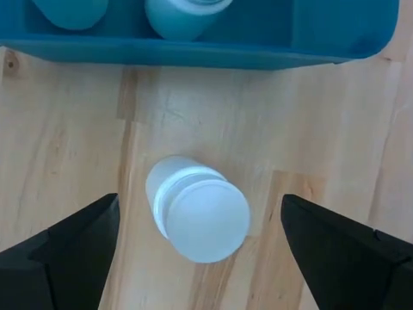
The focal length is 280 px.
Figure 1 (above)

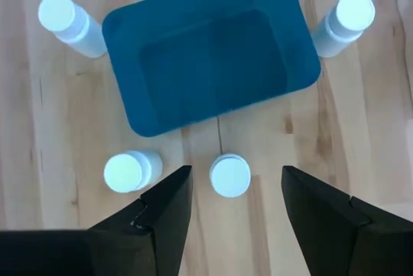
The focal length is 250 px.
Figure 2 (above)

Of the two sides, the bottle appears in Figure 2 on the right.
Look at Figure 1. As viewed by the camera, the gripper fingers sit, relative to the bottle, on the right.
